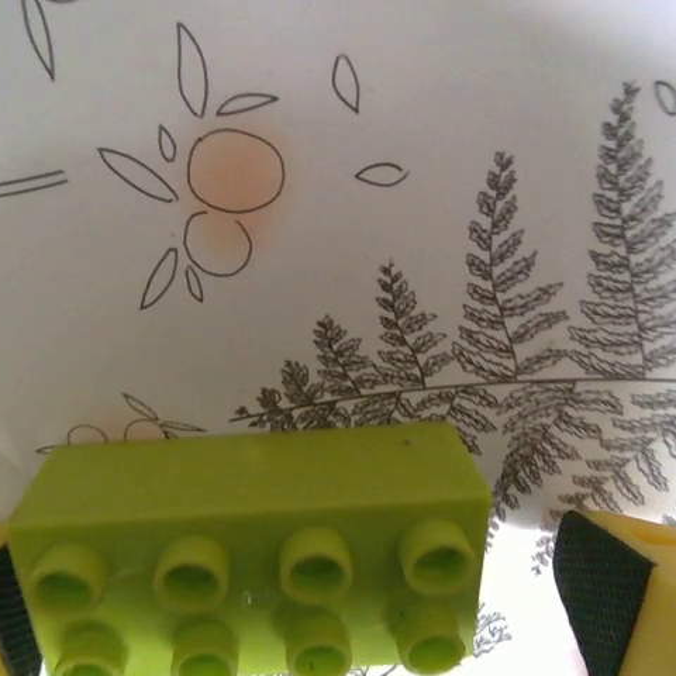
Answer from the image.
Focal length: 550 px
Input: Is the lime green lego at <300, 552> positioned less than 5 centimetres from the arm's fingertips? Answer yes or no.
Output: yes
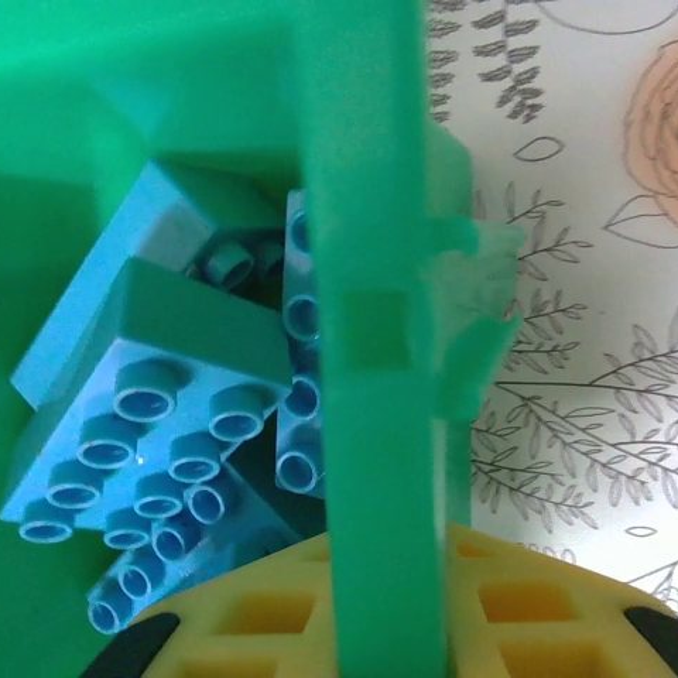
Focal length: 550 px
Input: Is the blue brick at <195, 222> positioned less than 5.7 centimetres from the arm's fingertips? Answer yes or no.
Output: no
